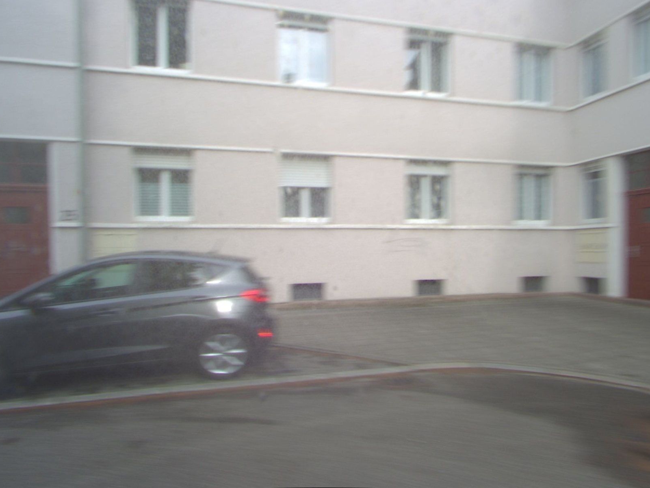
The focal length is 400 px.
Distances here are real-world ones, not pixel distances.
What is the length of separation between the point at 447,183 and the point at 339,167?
2857 millimetres

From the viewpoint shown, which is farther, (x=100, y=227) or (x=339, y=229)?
(x=339, y=229)

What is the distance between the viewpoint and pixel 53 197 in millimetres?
7756

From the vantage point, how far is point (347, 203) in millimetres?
9218

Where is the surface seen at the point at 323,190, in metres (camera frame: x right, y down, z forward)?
(-0.03, -1.23, 9.66)

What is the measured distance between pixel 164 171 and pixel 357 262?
4.64 meters

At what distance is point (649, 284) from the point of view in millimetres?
8885

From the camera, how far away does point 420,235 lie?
9654 millimetres

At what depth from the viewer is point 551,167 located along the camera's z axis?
10648 mm

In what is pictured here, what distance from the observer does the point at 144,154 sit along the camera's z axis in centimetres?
833

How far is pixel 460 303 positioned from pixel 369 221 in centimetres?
296

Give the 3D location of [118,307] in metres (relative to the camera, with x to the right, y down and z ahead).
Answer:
(-2.26, 0.66, 4.32)

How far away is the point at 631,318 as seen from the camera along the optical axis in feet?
25.4

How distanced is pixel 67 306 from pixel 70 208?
4.45 m

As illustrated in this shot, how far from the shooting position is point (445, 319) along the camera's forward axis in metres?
7.85

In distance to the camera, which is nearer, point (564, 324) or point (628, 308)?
point (564, 324)

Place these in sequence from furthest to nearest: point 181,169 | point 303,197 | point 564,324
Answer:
point 303,197 → point 181,169 → point 564,324

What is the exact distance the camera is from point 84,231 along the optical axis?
6591 millimetres

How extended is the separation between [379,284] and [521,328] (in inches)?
129

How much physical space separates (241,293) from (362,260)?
16.2 feet

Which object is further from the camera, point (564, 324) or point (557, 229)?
point (557, 229)

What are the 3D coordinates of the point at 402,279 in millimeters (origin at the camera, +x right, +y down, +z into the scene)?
(1846, 817, 9508)

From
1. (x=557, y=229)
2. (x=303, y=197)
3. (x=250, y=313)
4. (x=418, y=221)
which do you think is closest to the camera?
(x=250, y=313)
